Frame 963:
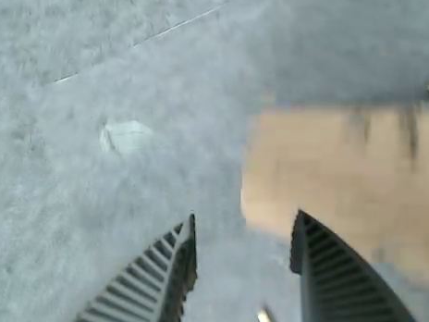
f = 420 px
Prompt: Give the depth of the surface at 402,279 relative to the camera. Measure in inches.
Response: 7.5

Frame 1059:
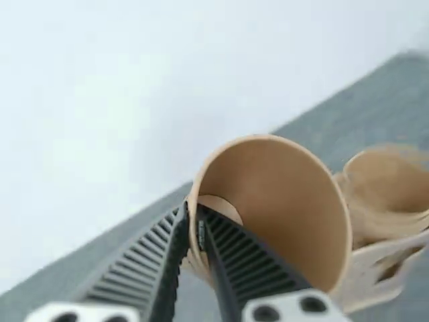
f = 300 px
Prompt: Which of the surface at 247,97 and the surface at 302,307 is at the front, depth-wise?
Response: surface at 302,307

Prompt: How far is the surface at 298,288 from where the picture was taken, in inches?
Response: 3.3

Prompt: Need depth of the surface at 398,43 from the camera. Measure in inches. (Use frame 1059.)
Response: 25.2

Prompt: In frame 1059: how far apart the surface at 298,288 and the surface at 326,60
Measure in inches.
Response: 21.9

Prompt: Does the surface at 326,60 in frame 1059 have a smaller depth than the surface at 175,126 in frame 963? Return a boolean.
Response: False

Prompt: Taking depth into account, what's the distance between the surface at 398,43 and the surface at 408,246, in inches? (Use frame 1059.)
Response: 21.6

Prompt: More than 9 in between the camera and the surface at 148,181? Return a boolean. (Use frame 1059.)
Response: True

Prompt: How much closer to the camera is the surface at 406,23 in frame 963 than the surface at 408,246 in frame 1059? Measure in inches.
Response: 2.6

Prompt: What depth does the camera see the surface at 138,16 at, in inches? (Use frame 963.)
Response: 9.1

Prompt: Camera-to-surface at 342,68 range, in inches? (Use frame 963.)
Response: 7.9

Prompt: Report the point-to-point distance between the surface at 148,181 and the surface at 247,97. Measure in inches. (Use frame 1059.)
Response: 8.6

